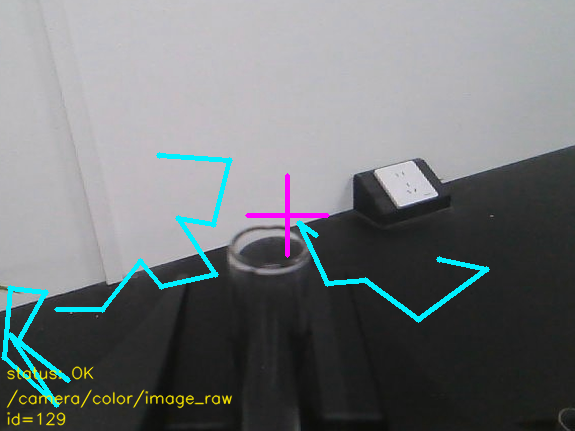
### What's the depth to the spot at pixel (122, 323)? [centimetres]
65.5 cm

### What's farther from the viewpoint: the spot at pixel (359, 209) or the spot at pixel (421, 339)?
The spot at pixel (359, 209)

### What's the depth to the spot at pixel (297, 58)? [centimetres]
76.0 cm

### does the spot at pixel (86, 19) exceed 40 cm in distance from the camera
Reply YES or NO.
YES

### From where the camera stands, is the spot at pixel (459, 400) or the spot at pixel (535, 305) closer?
The spot at pixel (459, 400)

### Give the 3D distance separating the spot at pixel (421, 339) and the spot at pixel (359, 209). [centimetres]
33.7 cm

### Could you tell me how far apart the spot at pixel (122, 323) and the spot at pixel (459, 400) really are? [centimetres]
40.9 cm

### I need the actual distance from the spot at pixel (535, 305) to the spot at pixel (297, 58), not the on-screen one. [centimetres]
47.1 cm

